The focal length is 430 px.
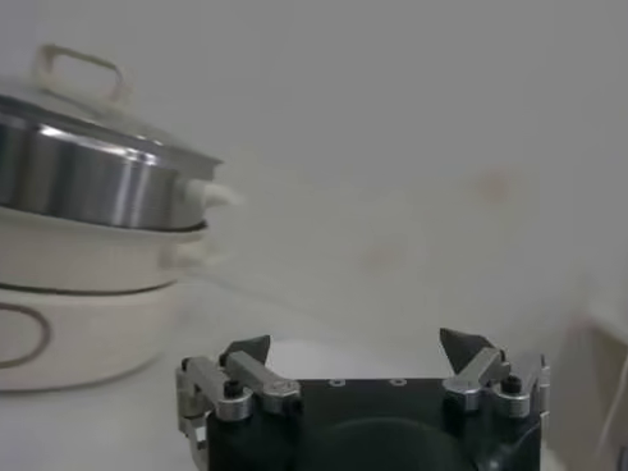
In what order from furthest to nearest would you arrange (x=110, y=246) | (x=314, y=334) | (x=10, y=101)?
1. (x=314, y=334)
2. (x=110, y=246)
3. (x=10, y=101)

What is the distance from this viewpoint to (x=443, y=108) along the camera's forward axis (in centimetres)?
70.0

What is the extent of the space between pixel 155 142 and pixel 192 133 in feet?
1.34

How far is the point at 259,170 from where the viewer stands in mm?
740

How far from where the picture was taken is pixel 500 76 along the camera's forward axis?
0.69 meters

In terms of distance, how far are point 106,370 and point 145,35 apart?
584mm

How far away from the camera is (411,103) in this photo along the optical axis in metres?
0.70

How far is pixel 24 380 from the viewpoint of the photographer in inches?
13.30

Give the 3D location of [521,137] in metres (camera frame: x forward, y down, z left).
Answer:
(0.694, -0.165, -0.349)

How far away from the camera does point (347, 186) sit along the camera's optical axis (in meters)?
0.72

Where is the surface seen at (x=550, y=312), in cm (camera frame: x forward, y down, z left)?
(71.5, 13.5, -41.5)

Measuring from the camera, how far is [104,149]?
32.3cm

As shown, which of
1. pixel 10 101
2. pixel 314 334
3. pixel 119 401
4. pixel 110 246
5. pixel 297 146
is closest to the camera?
pixel 10 101

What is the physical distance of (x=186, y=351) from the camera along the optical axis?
1.638 ft

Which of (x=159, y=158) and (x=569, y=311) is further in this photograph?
(x=569, y=311)

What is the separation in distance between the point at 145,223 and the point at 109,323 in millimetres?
89

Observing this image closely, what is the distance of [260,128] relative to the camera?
2.435 ft

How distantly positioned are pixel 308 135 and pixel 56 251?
478mm

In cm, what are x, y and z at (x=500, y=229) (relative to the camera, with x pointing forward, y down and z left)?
(70.9, -1.0, -32.1)

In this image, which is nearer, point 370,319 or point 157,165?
point 157,165

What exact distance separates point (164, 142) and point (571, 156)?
650 mm

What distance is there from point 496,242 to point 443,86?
27.9cm

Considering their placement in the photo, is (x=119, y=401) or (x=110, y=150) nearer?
(x=110, y=150)
